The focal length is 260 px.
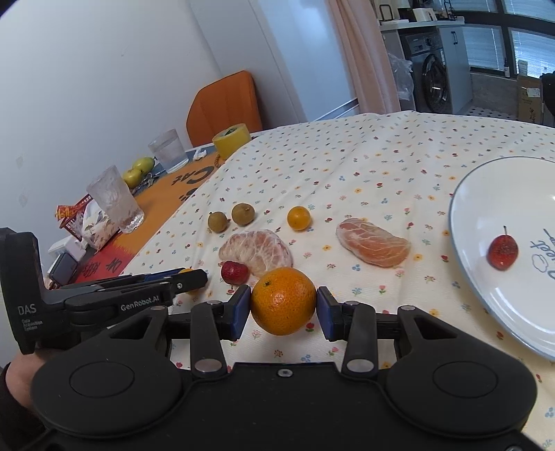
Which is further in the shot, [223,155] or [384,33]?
[384,33]

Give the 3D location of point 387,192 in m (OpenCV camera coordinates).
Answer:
(0.109, -0.040, 0.259)

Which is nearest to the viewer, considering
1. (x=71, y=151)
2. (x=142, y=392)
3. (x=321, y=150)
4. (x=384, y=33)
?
(x=142, y=392)

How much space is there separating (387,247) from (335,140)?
269mm

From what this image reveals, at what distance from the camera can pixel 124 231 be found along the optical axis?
1.460 feet

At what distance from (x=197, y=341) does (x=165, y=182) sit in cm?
60.6

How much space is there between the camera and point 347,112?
1.045 m

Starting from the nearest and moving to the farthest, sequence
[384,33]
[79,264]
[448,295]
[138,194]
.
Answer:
1. [448,295]
2. [79,264]
3. [138,194]
4. [384,33]

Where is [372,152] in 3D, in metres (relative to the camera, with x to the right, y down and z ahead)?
(0.121, -0.106, 0.333)

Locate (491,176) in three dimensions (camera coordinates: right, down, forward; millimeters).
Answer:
(187, -48, 176)

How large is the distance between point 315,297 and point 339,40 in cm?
115.5

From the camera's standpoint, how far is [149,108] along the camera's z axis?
40.70 inches

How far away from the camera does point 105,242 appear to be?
1.502ft

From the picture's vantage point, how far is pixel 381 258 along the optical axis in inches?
7.47

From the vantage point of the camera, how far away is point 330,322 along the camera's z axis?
0.314 ft

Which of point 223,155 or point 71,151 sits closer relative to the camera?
point 223,155

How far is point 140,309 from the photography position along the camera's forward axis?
0.513 feet

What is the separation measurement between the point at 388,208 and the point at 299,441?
23.9cm

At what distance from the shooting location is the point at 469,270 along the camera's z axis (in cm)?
12.8

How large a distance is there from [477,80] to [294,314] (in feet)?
9.126

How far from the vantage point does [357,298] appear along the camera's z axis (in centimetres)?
18.6

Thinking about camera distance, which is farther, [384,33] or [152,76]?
[384,33]

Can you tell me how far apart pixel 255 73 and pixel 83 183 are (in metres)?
0.941
